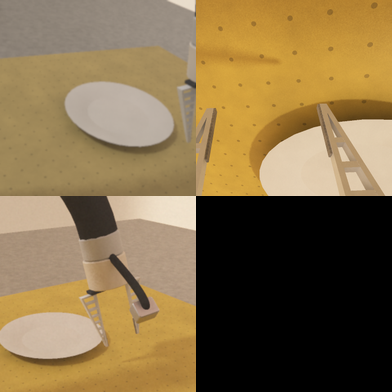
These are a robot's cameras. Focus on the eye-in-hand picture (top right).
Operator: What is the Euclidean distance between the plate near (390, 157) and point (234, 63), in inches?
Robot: Looks like 6.7 in.
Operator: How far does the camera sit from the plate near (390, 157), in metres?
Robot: I'd estimate 0.208 m.
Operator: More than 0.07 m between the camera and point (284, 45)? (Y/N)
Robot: Y
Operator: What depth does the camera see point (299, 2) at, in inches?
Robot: The camera is 4.9 in from point (299, 2).
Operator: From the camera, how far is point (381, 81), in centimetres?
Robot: 15.8 cm or so.
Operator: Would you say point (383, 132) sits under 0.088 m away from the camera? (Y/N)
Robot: N
